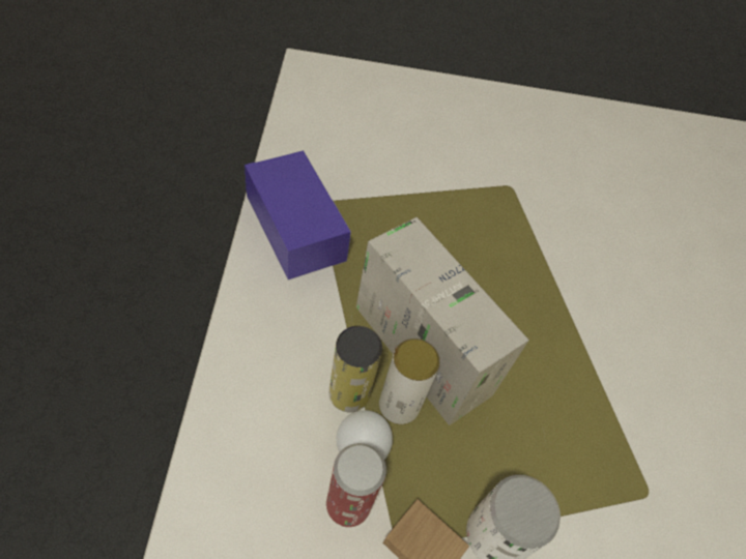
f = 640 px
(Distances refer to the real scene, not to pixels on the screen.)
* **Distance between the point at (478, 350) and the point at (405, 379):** 3.4 in
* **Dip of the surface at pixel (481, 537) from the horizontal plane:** 90°
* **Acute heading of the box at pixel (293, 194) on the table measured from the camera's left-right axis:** 64°
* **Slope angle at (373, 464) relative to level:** 0°
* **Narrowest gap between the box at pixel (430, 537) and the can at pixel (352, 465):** 1.2 in
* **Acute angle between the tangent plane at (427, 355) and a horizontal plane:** 0°
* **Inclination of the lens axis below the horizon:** 55°
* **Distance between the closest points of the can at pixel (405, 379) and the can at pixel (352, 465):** 3.5 in
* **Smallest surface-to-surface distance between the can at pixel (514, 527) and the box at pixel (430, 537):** 0.3 in
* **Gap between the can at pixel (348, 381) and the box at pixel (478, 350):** 2.2 in
